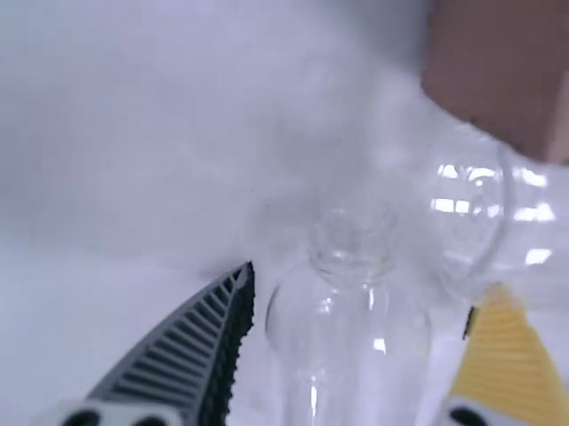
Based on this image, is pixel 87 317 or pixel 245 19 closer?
pixel 245 19

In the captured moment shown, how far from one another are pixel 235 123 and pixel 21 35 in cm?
5.4

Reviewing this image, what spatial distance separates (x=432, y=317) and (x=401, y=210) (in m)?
0.04

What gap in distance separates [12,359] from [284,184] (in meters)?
0.12

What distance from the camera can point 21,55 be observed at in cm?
9.8

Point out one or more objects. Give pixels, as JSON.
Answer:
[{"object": "uncapped clear bottle", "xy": [348, 311]}]

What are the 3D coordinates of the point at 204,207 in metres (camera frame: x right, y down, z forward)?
(-0.024, -0.002, 0.117)

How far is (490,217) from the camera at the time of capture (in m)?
0.12

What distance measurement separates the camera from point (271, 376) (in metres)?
0.14

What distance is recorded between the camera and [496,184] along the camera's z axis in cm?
11.1

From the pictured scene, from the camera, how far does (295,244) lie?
0.401 feet

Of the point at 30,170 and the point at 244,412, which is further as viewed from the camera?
the point at 244,412

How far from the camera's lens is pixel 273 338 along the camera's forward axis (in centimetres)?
13.4

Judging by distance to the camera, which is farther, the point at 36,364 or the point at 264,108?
the point at 36,364

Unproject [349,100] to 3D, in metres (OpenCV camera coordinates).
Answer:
(0.016, -0.029, 0.102)

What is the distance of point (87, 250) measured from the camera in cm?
12.4

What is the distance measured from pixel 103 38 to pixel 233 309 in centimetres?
7.4

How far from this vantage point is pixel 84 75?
100mm
